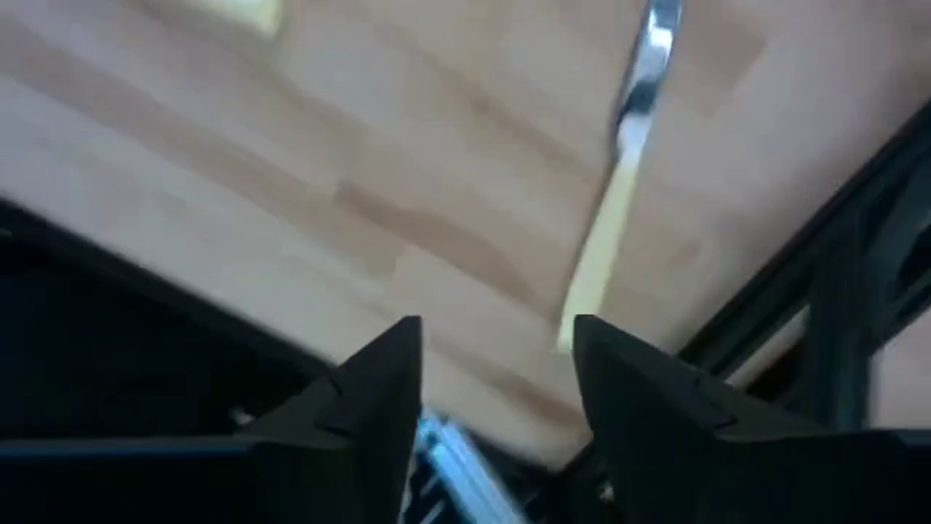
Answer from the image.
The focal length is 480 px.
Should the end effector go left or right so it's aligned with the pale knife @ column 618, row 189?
right
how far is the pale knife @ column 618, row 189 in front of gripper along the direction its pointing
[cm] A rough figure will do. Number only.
14
